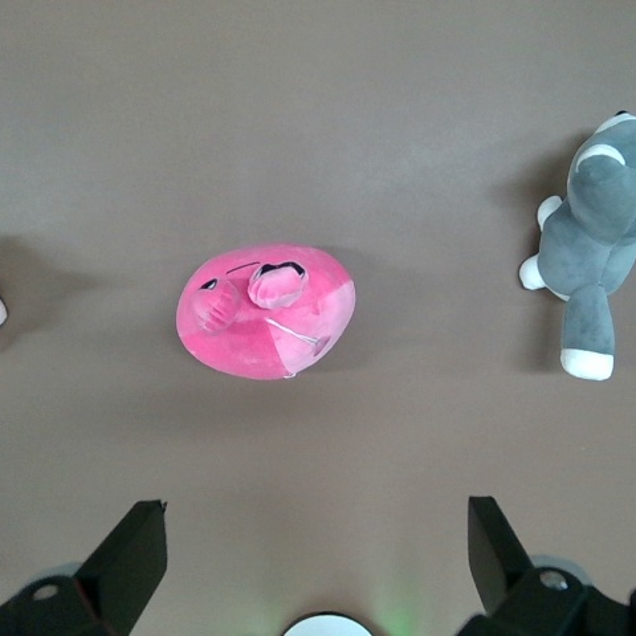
The Euclidean distance from the gripper fingertips to the pink toy at x=264, y=310 is 0.33 m.
